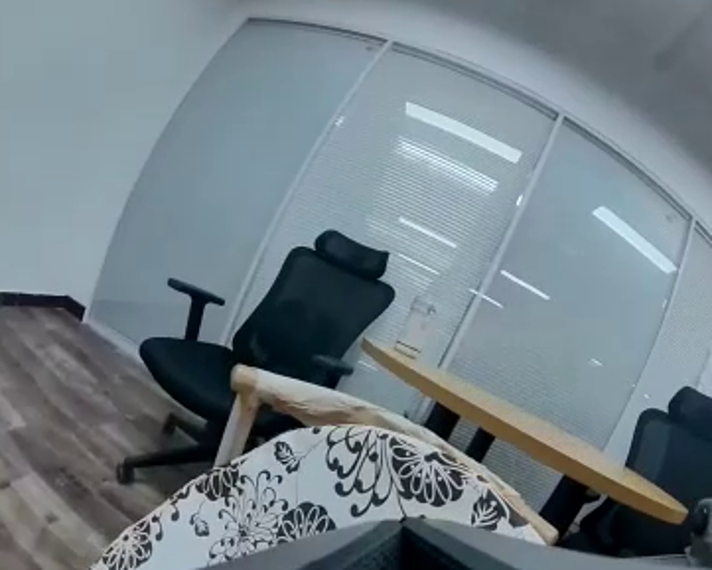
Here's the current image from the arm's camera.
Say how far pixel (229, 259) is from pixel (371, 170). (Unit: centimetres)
83.4 cm

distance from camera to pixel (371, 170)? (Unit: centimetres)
149.4 cm

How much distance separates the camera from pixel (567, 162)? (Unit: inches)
53.7 in

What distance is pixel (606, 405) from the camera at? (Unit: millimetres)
1115 mm

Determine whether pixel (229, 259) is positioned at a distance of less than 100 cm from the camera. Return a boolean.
False

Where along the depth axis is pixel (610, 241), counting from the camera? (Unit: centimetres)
126.3 cm

